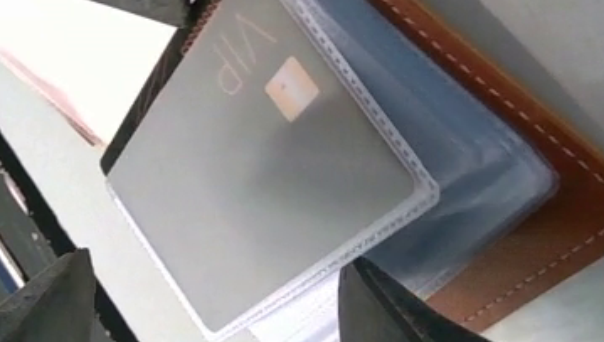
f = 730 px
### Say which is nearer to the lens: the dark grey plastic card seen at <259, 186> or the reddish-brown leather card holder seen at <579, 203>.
the reddish-brown leather card holder

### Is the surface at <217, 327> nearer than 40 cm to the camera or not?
yes

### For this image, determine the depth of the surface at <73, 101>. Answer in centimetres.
19.1 cm

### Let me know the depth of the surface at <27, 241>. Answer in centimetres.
28.3 cm

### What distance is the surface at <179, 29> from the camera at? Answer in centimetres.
14.7 cm

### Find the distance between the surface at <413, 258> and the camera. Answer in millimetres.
140 mm

